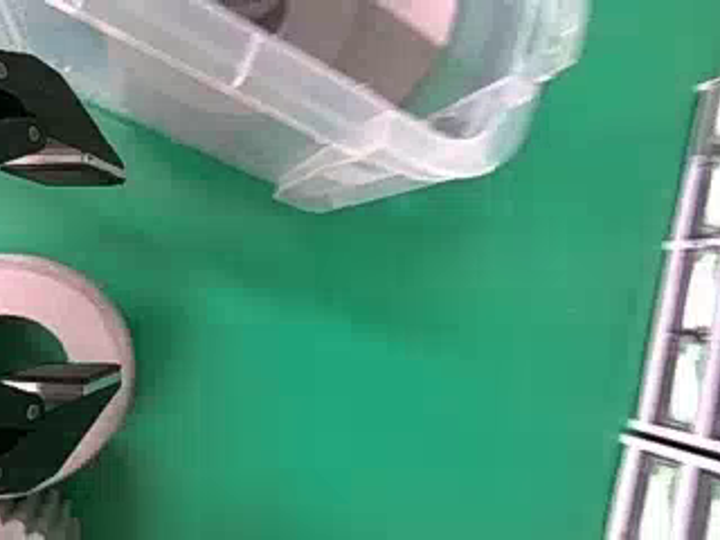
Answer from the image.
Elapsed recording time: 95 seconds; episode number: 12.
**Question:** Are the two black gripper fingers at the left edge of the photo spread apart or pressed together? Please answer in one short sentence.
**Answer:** The two black gripper fingers are spread apart.

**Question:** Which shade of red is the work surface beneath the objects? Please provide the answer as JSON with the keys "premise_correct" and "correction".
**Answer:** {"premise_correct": false, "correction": "The work surface is green, not red."}

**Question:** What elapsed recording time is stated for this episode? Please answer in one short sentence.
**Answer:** The stated elapsed recording time is 95 seconds.

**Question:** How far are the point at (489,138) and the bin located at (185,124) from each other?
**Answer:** Around 143 mm.

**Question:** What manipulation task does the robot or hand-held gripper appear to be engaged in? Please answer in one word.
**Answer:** Picking

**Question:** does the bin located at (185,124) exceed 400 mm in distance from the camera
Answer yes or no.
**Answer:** No.

